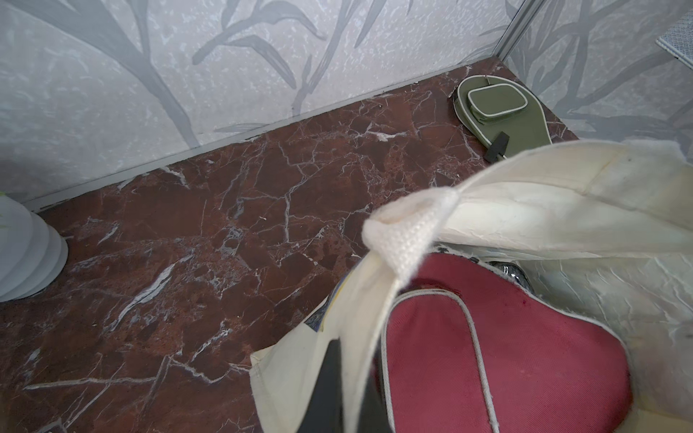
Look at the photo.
Is the distance from the camera to pixel (196, 250) greater than the distance to the olive cover located at (502, 109)?
[A] No
[B] Yes
-> A
Of the two, pixel (201, 188) and pixel (88, 36), which one is farther back?
[A] pixel (88, 36)
[B] pixel (201, 188)
-> B
For this image, is pixel (256, 251) less than 63 centimetres away from the camera?
[A] Yes
[B] No
-> A
Judging from the image, how far is pixel (256, 251) from the olive cover located at (502, 109)?
[A] 108.4 centimetres
[B] 30.7 centimetres
[C] 57.7 centimetres
-> C
what depth is pixel (211, 139) at
[A] 22.4 centimetres
[B] 46.1 centimetres
-> B
